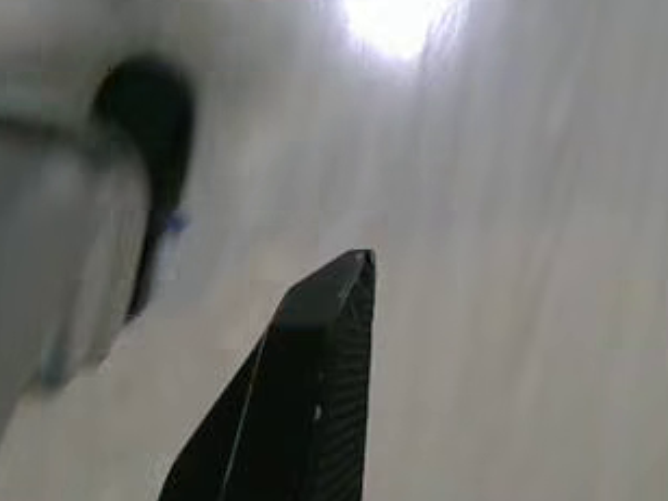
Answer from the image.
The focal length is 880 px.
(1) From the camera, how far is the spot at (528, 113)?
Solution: 64.4 cm.
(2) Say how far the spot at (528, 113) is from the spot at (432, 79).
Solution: 7.7 cm.
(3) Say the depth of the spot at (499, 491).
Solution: 74.1 cm.
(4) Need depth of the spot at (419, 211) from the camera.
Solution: 66.9 cm.
